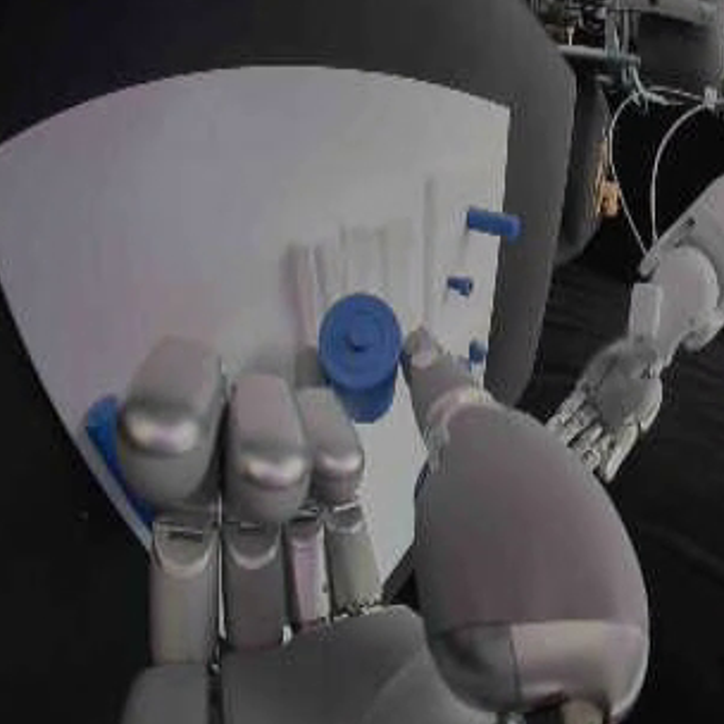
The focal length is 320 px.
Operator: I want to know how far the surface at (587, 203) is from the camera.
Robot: 118.2 centimeters
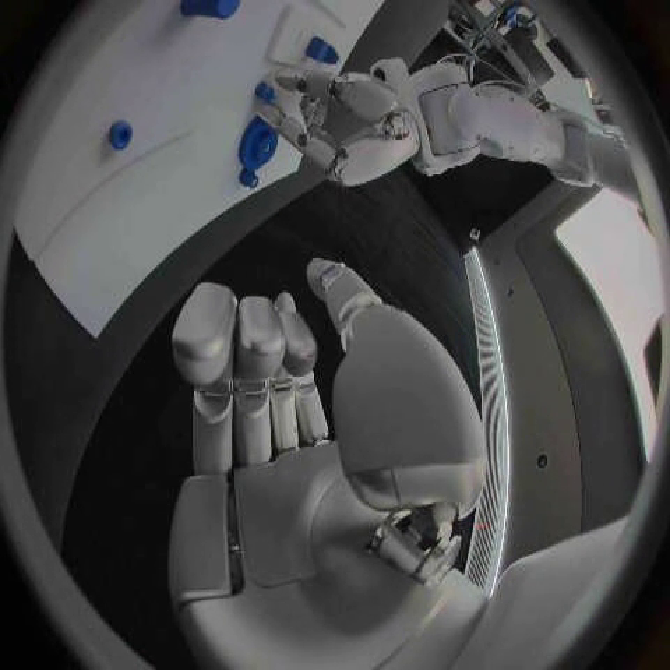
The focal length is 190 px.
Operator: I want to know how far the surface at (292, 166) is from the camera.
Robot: 30.9 centimeters
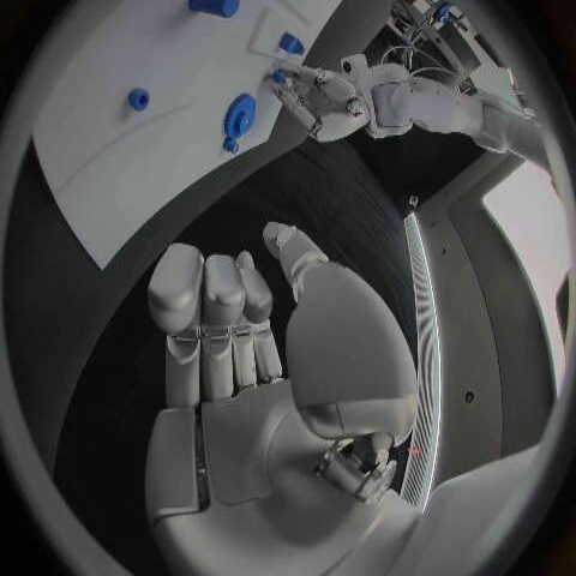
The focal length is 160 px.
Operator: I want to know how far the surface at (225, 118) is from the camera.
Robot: 17.3 centimeters
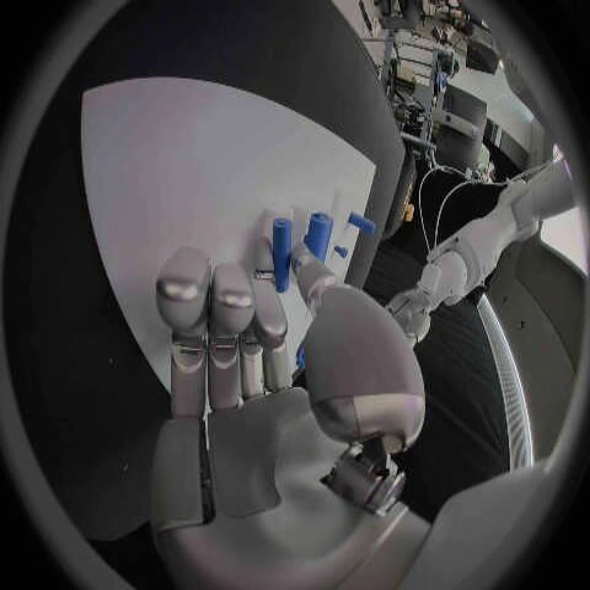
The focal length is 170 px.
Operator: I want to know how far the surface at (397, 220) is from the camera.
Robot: 128.6 centimeters
